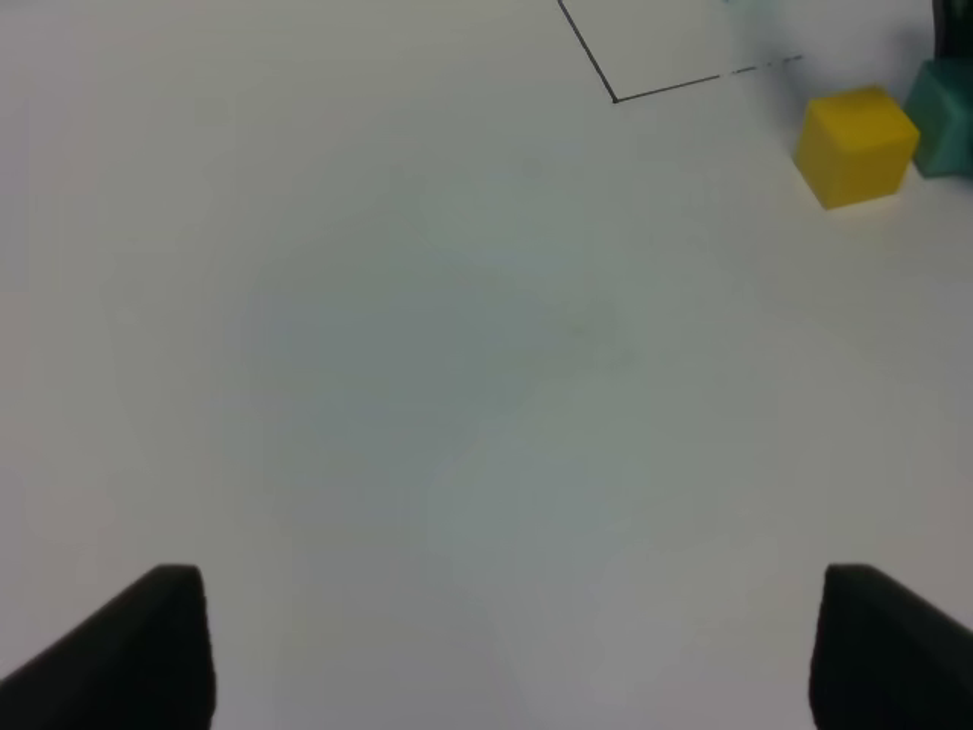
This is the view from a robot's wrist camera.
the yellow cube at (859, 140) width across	4.9 centimetres
